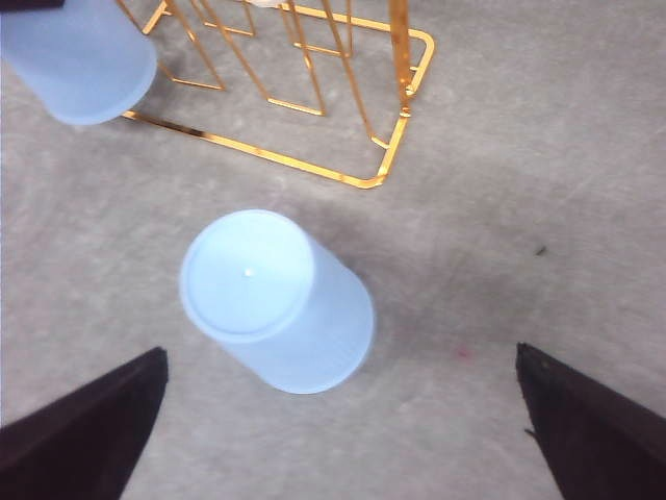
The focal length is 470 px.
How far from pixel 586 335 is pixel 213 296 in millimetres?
203

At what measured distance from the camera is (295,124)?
0.337 meters

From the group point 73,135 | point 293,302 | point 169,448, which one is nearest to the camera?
point 293,302

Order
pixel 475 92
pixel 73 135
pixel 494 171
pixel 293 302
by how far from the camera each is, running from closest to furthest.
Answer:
pixel 293 302 → pixel 494 171 → pixel 475 92 → pixel 73 135

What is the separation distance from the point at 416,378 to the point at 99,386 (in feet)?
0.655

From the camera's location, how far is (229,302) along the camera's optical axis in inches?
7.34

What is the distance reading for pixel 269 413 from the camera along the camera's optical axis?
27.5 centimetres

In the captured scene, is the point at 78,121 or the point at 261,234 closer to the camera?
the point at 261,234

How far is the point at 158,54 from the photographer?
1.241 ft

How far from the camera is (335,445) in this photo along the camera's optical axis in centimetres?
26.4

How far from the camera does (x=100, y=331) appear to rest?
308mm

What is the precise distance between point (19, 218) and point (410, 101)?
0.297 metres

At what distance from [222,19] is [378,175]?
19.3 centimetres

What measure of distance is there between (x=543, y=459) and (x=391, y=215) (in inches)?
8.45

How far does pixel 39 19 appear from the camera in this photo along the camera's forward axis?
9.61 inches

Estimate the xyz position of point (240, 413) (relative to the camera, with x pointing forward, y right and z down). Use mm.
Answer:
(277, -59, 96)

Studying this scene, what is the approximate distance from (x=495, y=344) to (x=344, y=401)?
0.092 metres

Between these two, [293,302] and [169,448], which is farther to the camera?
[169,448]

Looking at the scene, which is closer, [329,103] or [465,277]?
[465,277]

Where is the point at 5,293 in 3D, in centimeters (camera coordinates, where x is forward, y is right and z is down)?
(32.9, -23.4, 3.1)

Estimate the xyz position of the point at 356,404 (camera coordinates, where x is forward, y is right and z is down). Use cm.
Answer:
(26.9, 0.8, 8.9)

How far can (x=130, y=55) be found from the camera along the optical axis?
300mm

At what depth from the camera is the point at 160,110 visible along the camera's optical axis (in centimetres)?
36.0
